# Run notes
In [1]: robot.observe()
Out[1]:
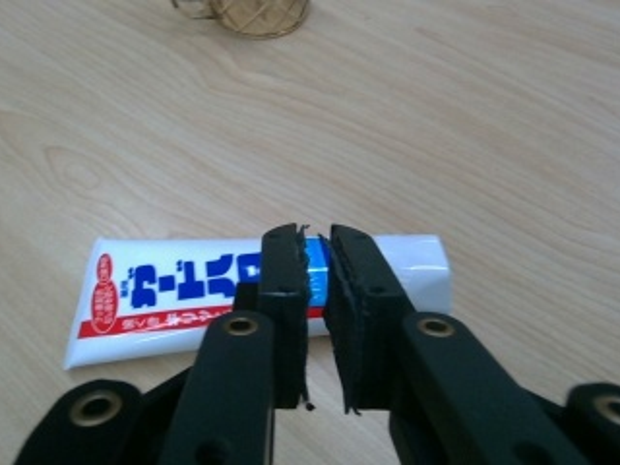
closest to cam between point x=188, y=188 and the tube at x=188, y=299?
The tube at x=188, y=299.
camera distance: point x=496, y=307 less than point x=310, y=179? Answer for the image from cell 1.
Yes.
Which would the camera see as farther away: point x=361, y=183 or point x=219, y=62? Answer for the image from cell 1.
Point x=219, y=62.
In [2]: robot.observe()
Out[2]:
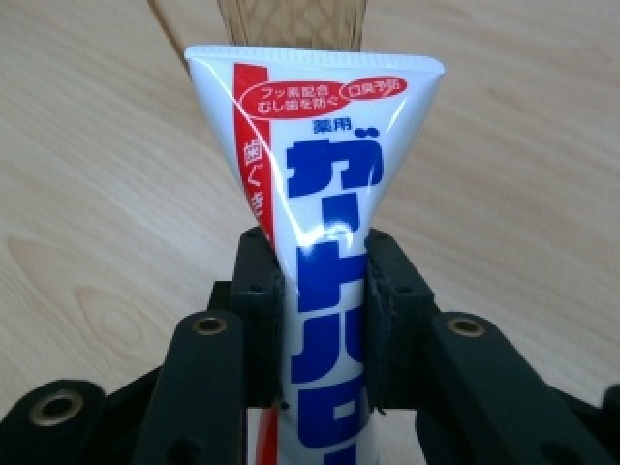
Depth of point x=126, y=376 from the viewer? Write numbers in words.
Nineteen centimetres.
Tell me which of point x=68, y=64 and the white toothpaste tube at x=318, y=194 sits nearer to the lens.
The white toothpaste tube at x=318, y=194.
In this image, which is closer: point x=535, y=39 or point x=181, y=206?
Point x=181, y=206.
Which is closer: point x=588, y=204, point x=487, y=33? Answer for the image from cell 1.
Point x=588, y=204.
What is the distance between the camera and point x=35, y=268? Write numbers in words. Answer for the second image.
Twenty-one centimetres.
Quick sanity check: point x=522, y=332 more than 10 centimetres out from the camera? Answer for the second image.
Yes.
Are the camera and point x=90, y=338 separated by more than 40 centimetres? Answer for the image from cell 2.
No.
